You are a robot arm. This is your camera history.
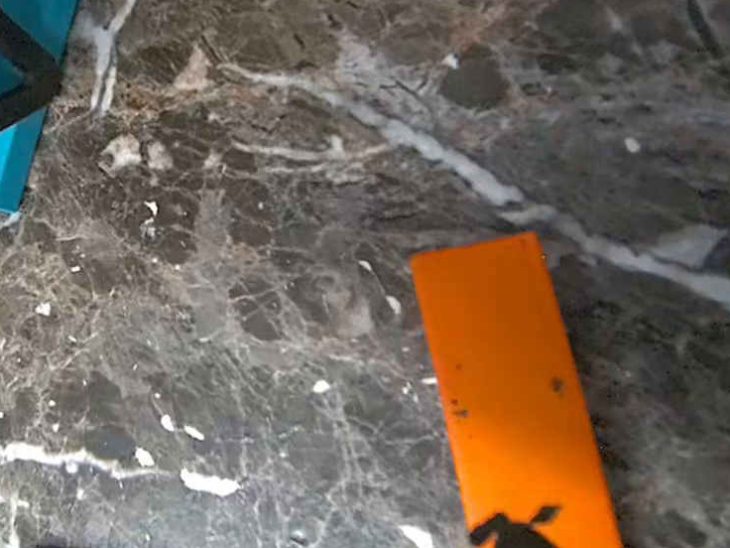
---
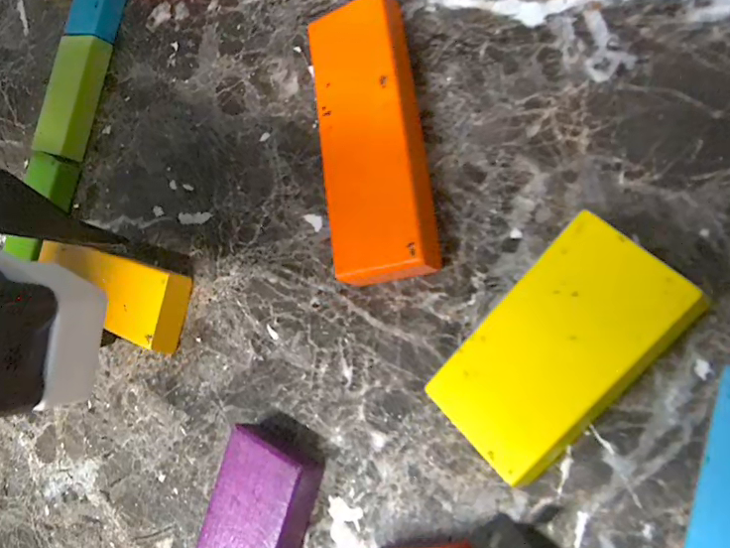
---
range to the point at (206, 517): 23.3cm
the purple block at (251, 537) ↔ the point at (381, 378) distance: 6.2cm
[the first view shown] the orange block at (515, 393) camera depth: 17.6cm
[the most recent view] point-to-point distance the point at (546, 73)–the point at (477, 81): 1.9cm
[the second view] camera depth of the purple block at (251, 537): 22.3cm
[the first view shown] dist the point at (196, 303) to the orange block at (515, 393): 9.0cm
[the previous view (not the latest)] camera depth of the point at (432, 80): 19.8cm
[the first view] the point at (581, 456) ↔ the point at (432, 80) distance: 9.3cm
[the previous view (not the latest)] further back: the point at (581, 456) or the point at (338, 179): the point at (338, 179)
